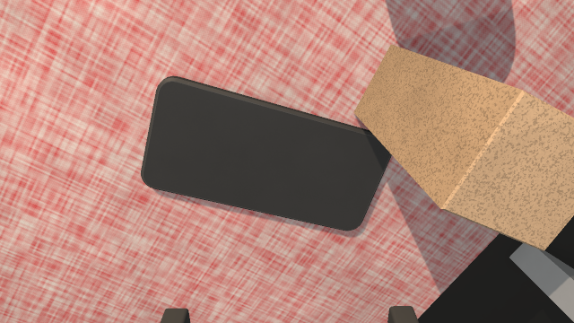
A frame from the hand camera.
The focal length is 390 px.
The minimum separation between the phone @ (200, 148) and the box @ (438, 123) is 0.5 centimeters.
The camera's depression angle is 66 deg.
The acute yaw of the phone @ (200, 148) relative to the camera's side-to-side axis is 17 deg.
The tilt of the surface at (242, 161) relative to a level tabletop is 0 deg.
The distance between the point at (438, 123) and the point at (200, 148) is 14.2 centimeters.
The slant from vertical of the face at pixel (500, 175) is 90 deg.
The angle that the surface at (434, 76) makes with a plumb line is 0 deg.
